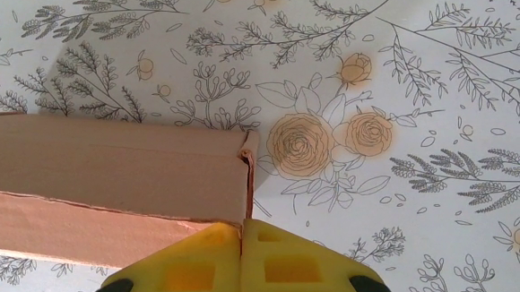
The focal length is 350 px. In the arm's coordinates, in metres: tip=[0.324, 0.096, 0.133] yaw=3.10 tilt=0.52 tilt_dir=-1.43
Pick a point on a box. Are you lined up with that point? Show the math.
Box: at (99, 169)
Spot straight below the gripper: (258, 178)
Error right in the image ≈ -0.051 m
Error up in the image ≈ 0.016 m
Image right, in the arm's axes = (cos(yaw), sin(yaw)) = (cos(3.10), sin(3.10)) = (-0.999, 0.042)
Image up, in the arm's axes = (-sin(yaw), cos(yaw)) = (-0.042, -0.999)
Move = error right × image right + error up × image up = -0.051 × (-0.999, 0.042) + 0.016 × (-0.042, -0.999) = (0.050, -0.018) m
Target = tip + move = (0.324, 0.096) + (0.050, -0.018) = (0.374, 0.078) m
Length of the move = √(0.050² + (-0.018)²) = 0.053 m
Lined up (within 0.02 m)? 0.053 ≥ 0.02, so no
